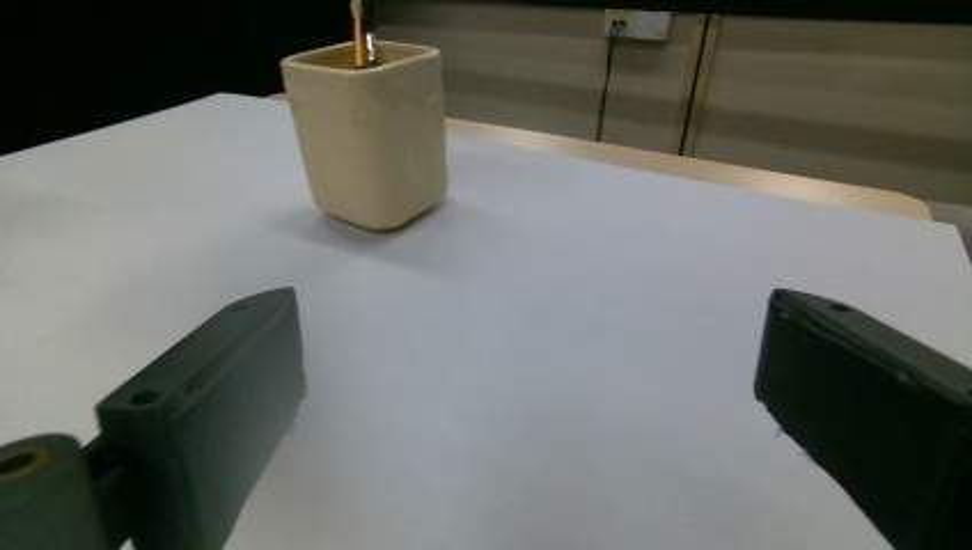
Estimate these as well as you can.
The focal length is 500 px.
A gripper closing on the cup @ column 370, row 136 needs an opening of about ten centimetres.
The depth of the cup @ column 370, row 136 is thirty centimetres.
